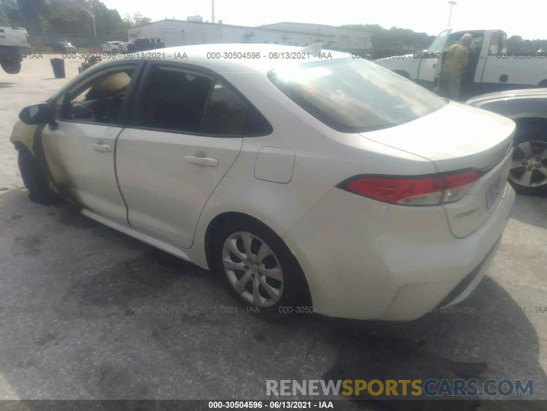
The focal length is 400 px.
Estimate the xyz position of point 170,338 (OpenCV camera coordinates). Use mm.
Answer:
(-635, 818, 2455)

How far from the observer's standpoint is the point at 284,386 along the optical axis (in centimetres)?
212

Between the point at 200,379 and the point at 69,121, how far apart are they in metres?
2.52

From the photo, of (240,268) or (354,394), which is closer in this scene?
(354,394)

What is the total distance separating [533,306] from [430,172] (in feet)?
5.18

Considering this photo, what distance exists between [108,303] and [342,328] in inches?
63.1

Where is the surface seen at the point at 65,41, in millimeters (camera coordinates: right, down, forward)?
(-27074, -21313, 51906)

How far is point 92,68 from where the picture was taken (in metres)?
3.29

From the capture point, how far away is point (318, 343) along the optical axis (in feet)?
7.88

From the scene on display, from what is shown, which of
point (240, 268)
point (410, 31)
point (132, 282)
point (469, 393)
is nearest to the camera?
point (469, 393)

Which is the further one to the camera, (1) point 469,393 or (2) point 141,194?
(2) point 141,194

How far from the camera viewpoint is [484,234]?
211cm

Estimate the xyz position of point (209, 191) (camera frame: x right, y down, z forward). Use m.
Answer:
(-0.39, -0.09, 2.44)

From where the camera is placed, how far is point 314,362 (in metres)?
2.26

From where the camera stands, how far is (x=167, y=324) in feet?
8.43

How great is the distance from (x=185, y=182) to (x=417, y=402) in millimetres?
1813

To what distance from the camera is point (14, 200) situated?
4445mm

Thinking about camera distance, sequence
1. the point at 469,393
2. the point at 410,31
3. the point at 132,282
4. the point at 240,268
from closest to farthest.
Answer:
the point at 469,393, the point at 240,268, the point at 132,282, the point at 410,31

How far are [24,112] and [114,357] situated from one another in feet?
8.04

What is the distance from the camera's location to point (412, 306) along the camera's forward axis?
2002 millimetres

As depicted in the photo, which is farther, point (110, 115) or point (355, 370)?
point (110, 115)

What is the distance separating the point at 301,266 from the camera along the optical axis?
2162 mm

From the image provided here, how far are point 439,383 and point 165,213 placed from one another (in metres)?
1.98
